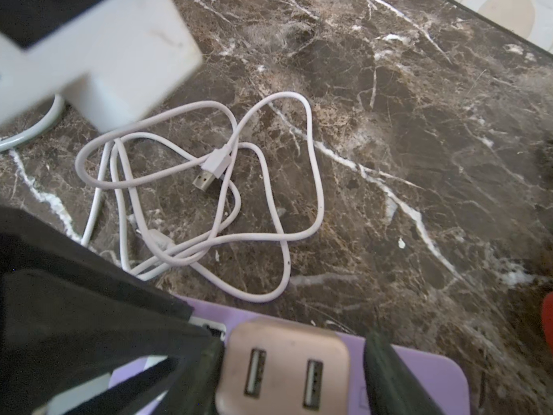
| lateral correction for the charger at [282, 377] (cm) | left 0.4 |
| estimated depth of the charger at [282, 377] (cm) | 8.1 |
